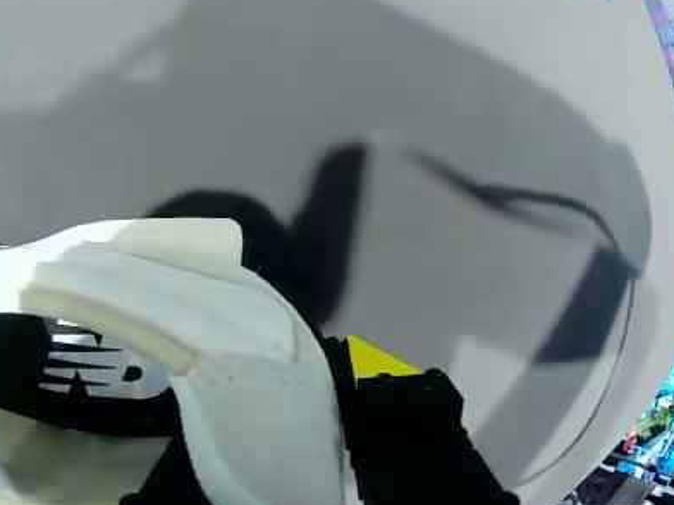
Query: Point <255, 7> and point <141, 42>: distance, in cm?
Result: 5.9
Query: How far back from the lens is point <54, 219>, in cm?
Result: 12.4
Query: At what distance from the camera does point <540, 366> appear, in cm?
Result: 23.8
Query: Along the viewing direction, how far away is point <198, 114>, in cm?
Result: 14.4
